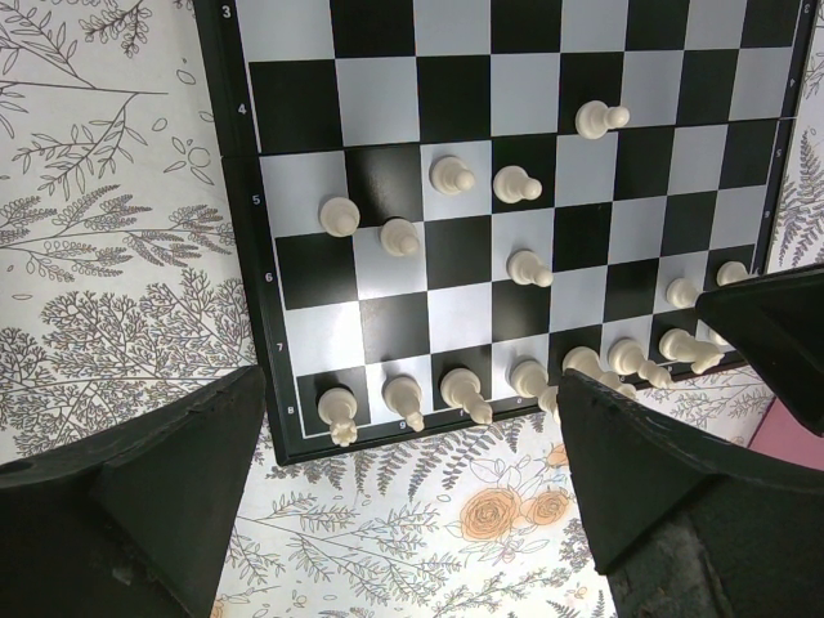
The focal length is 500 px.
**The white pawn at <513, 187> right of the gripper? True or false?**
True

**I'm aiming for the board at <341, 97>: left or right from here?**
Confirmed: left.

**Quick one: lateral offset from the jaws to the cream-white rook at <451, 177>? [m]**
Estimate: 0.016 m right.

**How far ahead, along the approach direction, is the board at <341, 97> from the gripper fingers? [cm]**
Around 10.6 cm to go.

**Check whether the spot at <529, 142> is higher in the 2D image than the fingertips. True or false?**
True.

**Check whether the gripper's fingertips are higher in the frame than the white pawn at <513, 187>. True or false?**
False.

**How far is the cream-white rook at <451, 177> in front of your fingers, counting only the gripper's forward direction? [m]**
It's 0.093 m.

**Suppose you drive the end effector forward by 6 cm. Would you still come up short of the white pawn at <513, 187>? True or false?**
True

